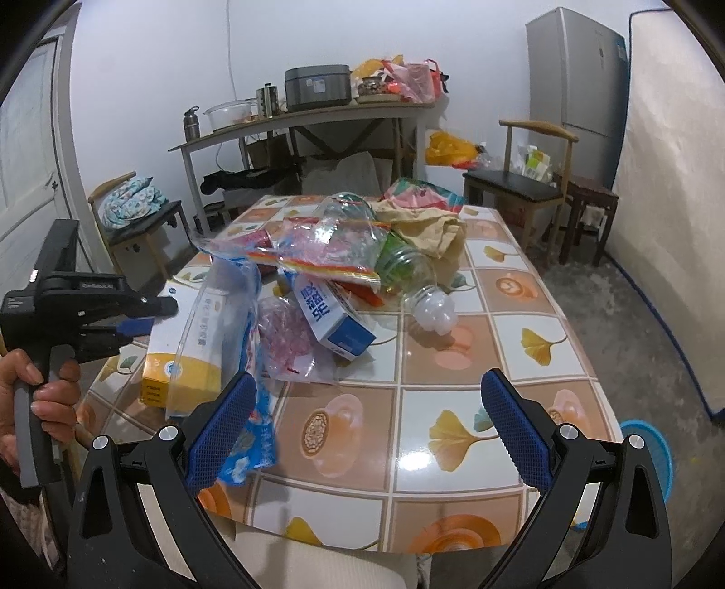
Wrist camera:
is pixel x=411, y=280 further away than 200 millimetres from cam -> Yes
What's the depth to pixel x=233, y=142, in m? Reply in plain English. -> In this image, the depth of pixel x=233, y=142 is roughly 1.548 metres.
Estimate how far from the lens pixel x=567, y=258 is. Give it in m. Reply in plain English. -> From where the picture was taken, pixel x=567, y=258 is about 1.266 metres away.
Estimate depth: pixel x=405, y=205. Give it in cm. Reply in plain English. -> The distance between the lens and pixel x=405, y=205 is 40.5 centimetres.
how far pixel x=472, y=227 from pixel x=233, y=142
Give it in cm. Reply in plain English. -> The real-world distance between pixel x=472, y=227 and pixel x=233, y=142 is approximately 182.5 centimetres.
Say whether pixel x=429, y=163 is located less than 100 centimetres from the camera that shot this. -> No
